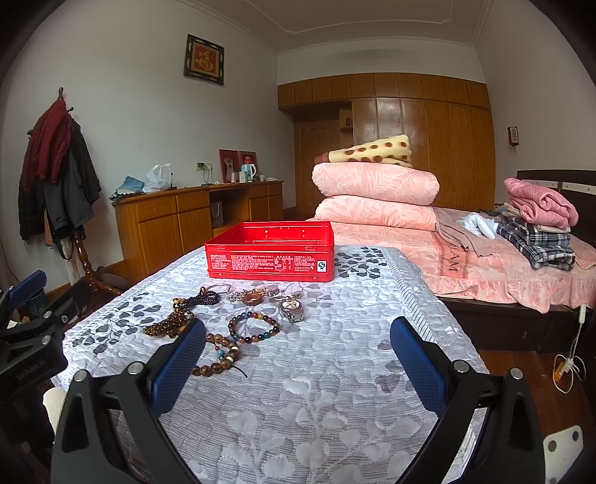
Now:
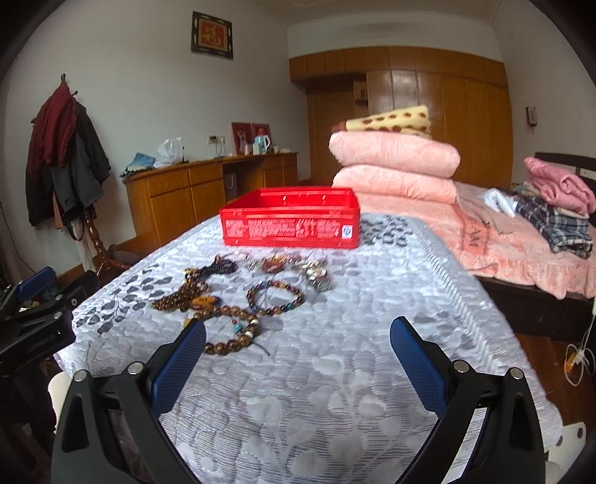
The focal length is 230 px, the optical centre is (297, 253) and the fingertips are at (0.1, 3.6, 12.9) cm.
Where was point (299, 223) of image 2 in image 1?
[277, 258]
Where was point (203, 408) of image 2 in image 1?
[191, 419]
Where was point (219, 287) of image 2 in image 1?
[203, 316]
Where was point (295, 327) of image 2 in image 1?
[270, 353]
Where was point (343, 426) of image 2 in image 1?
[308, 436]
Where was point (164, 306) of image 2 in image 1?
[154, 332]
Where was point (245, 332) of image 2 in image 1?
[226, 357]
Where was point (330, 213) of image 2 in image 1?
[306, 248]
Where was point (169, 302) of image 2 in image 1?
[159, 329]
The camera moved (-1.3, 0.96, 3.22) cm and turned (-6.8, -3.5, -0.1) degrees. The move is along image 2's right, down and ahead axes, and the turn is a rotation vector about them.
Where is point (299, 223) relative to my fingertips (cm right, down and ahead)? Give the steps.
Same point in image 1: (277, 258)
Lens distortion: small
Corrected for the turn = (277, 258) rotated by (6.8, 3.5, 0.1) degrees = (291, 231)
Disparity in x = 291 − 299 = -8 px, too small to triangulate
Depth by eye ≈ 37.2 cm
Right of the camera = (x − centre x) × depth / focal length = (299 − 297) × 37.2 / 230 = 0.3 cm
Down from the camera = (y − centre y) × depth / focal length = (223 − 253) × 37.2 / 230 = -4.9 cm
Offset = (right, down, depth) − fingertips = (0.3, -4.9, 37.2) − (0.1, 3.6, 12.9) = (0.2, -8.5, 24.3) cm
Would the fingertips close on that exact spot? no
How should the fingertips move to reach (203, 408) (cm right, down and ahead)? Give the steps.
Same point in image 1: (191, 419)
Lens distortion: too large to triangulate
Depth by eye ≈ 12.7 cm
Right of the camera ≈ -6.8 cm
Down from the camera ≈ 11.1 cm
Offset = (right, down, depth) − fingertips = (-6.8, 11.1, 12.7) − (0.1, 3.6, 12.9) = (-6.9, 7.5, -0.2) cm
Would the fingertips close on that exact spot? no
